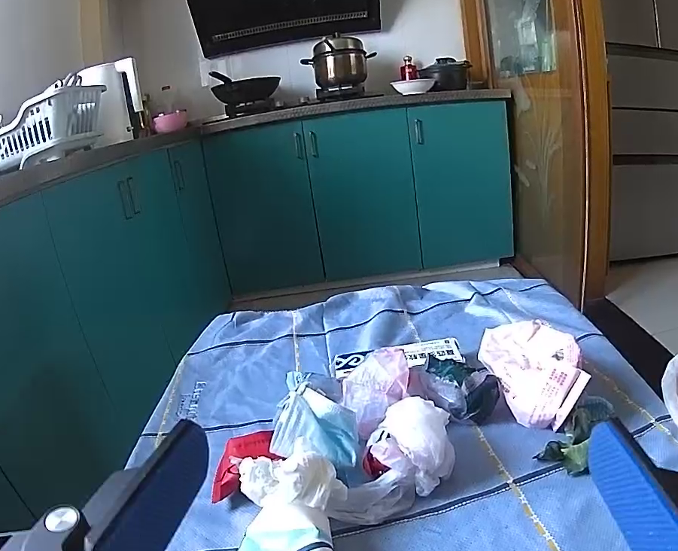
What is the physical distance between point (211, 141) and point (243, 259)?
52.6cm

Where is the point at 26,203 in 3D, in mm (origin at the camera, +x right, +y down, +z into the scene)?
(-585, -136, 711)

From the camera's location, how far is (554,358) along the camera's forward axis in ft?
1.190

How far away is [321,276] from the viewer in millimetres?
2028

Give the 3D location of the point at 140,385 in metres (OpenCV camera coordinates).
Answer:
(-0.517, 0.274, 1.091)

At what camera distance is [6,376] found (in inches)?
23.66

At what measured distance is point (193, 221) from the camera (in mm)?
1649

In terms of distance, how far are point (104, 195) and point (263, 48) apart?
149.4cm

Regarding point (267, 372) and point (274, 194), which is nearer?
point (267, 372)

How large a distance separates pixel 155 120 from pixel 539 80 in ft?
4.682

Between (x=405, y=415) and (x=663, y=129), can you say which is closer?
(x=405, y=415)

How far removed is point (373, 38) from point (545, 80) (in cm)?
106.1

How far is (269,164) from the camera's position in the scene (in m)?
1.855

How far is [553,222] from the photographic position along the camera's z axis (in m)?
1.544

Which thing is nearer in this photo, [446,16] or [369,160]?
[369,160]

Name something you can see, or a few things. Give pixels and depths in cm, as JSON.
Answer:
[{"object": "blue mask", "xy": [315, 423], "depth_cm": 34.7}, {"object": "white plastic bag", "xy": [421, 442], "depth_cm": 31.6}, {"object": "pink wrapper", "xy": [533, 370], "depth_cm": 36.4}, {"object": "fridge", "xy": [658, 73], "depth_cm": 151.2}]

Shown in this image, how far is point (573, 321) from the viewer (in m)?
0.538

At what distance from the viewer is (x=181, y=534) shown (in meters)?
0.323
